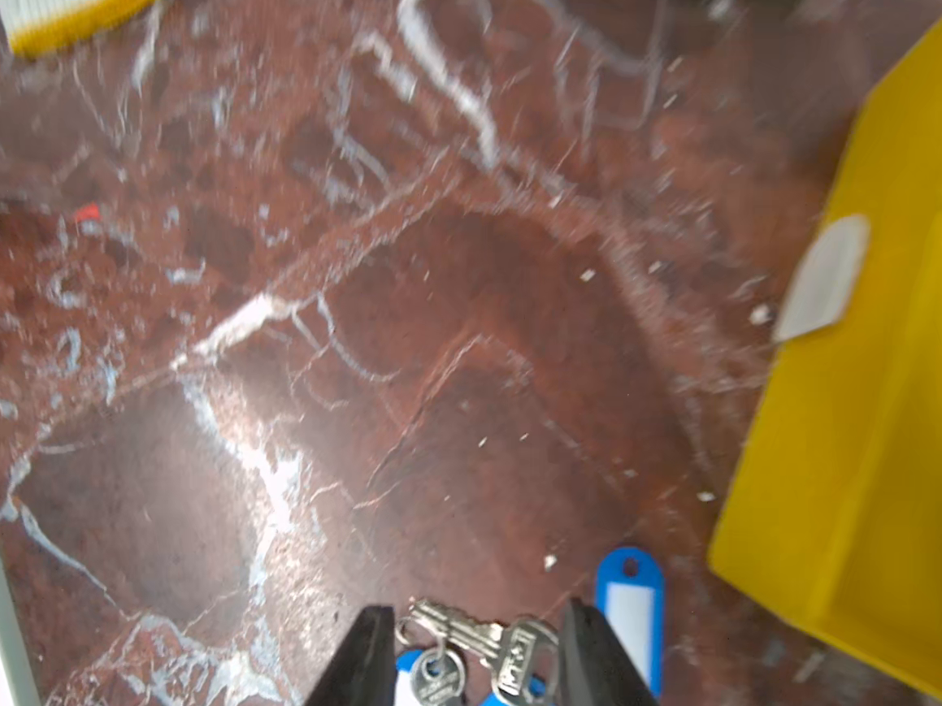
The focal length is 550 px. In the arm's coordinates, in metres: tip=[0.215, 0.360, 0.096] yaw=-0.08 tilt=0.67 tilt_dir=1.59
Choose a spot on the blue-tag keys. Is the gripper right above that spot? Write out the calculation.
Blue-tag keys: pixel (449, 670)
Going straight down, the gripper lands at: (500, 530)
Error right in the picture ≈ -0.017 m
Error up in the picture ≈ -0.042 m
Picture right, in the arm's axes = (cos(yaw), sin(yaw)) = (cos(-0.08), sin(-0.08)) = (0.997, -0.080)
Picture up, in the arm's axes = (-sin(yaw), cos(yaw)) = (0.080, 0.997)
Move = error right × picture right + error up × picture up = -0.017 × (0.997, -0.080) + (-0.042) × (0.080, 0.997) = (-0.020, -0.041) m
Goal = tip + move = (0.215, 0.360) + (-0.020, -0.041) = (0.195, 0.319) m
Distance to move = √((-0.020)² + (-0.041)²) = 0.046 m
Lined up (within 0.02 m)? 0.046 ≥ 0.02, so no
